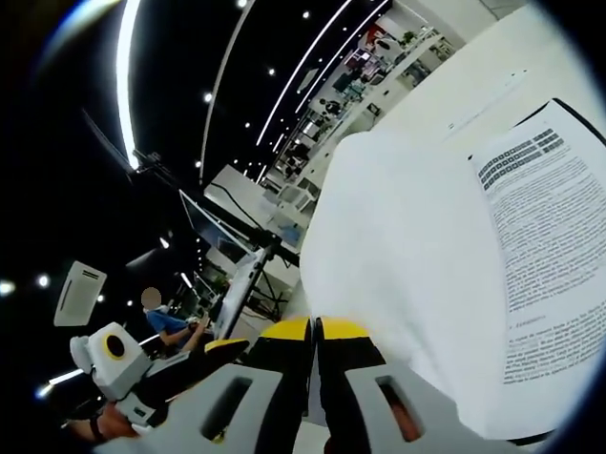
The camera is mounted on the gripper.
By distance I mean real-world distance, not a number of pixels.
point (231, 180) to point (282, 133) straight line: 2.121 m
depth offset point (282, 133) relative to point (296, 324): 5.322 m
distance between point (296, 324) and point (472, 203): 0.209 m
